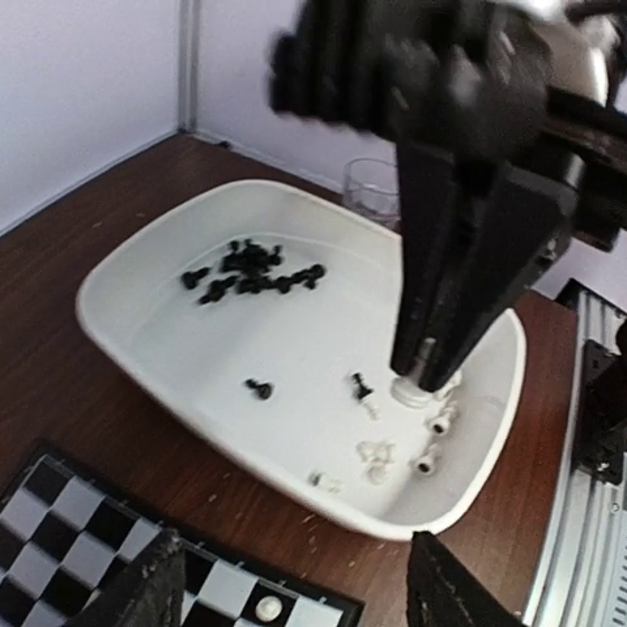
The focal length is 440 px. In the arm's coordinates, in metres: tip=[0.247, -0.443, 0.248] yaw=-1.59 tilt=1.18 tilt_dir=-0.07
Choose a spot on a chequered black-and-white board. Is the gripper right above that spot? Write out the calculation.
Chequered black-and-white board: at (64, 529)
Where the gripper would land: (257, 624)
Error right in the picture ≈ -0.146 m
Error up in the picture ≈ 0.049 m
Picture right, in the arm's axes = (cos(yaw), sin(yaw)) = (cos(-1.59), sin(-1.59)) = (-0.019, -1.000)
Picture up, in the arm's axes = (-sin(yaw), cos(yaw)) = (1.000, -0.019)
Move = error right * picture right + error up * picture up = -0.146 * (-0.019, -1.000) + 0.049 * (1.000, -0.019) = (0.052, 0.145) m
New position = tip + move = (0.247, -0.443) + (0.052, 0.145) = (0.299, -0.298) m
Distance to move = sqrt(0.052^2 + 0.145^2) = 0.154 m
Lined up (within 0.02 m)? 0.154 >= 0.02, so no
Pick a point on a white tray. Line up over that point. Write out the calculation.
White tray: at (192, 353)
Where the gripper would land: (257, 624)
Error right in the picture ≈ -0.072 m
Error up in the picture ≈ 0.232 m
Picture right, in the arm's axes = (cos(yaw), sin(yaw)) = (cos(-1.59), sin(-1.59)) = (-0.019, -1.000)
Picture up, in the arm's axes = (-sin(yaw), cos(yaw)) = (1.000, -0.019)
Move = error right * picture right + error up * picture up = -0.072 * (-0.019, -1.000) + 0.232 * (1.000, -0.019) = (0.233, 0.068) m
New position = tip + move = (0.247, -0.443) + (0.233, 0.068) = (0.480, -0.375) m
Distance to move = sqrt(0.233^2 + 0.068^2) = 0.243 m
Lined up before moving (within 0.02 m)? 0.243 >= 0.02, so no
